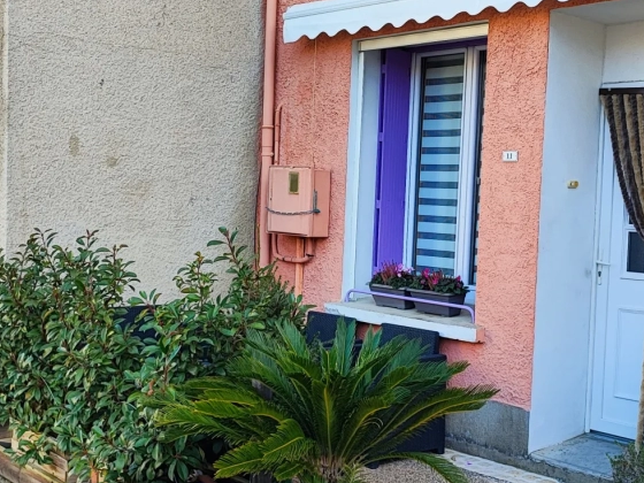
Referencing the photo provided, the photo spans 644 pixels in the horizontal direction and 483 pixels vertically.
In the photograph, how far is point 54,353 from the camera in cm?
604

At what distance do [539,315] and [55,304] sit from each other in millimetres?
3188

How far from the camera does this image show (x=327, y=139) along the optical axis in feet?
27.9

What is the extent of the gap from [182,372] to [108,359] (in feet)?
1.97

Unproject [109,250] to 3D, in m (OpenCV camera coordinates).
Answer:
(-1.79, 0.07, 8.55)

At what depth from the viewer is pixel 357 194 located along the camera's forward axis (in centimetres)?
827

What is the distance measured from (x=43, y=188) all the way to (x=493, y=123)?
3609 mm

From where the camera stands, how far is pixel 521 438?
6874mm

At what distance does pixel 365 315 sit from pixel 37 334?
8.47ft

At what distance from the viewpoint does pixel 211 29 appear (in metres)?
8.93

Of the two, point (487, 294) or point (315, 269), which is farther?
point (315, 269)

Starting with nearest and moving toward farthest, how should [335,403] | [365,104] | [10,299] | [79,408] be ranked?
[335,403], [79,408], [10,299], [365,104]

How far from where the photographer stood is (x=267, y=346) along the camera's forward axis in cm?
482

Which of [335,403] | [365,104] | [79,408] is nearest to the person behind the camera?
[335,403]

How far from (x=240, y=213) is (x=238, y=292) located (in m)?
3.75

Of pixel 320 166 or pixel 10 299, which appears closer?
pixel 10 299

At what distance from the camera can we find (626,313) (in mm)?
6994

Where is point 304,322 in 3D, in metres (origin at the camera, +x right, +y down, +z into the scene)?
(-0.10, 0.45, 5.57)

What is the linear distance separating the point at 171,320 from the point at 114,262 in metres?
1.12

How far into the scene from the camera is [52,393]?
5937mm

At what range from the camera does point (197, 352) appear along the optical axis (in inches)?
208

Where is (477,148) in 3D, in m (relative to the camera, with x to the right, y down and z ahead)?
(1.22, -0.72, 7.81)

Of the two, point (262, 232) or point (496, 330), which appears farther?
point (262, 232)
